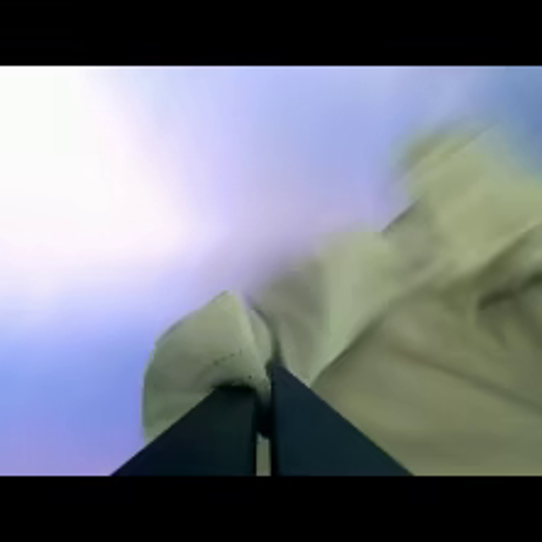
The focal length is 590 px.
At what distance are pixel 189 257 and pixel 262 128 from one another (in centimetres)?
9.6

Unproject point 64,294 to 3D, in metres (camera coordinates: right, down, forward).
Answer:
(-0.120, 0.013, 0.336)

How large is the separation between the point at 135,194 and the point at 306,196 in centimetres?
12.5

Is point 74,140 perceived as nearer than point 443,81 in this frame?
Yes

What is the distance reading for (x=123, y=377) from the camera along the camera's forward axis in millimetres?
360

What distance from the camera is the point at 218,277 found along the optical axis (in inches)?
15.19

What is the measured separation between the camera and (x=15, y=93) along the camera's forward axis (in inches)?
11.69

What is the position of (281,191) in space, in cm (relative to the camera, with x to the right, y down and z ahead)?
(0.7, -5.4, 40.1)

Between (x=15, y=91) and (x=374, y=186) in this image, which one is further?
(x=374, y=186)

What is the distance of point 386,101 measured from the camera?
0.43 meters

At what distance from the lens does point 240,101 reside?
0.37 m

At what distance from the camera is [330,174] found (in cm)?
42.1

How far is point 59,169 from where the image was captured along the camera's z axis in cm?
31.9

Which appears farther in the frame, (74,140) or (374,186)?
(374,186)

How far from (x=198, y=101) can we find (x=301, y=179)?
94 mm

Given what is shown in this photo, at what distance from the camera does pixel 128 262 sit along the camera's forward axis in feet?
1.16

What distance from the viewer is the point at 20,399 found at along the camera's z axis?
0.33m

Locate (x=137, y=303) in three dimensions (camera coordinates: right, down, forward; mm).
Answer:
(-82, 20, 359)

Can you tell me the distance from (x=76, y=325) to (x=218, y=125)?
0.15m

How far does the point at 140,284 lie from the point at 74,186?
0.07 m

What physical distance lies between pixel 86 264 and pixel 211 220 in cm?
8.3
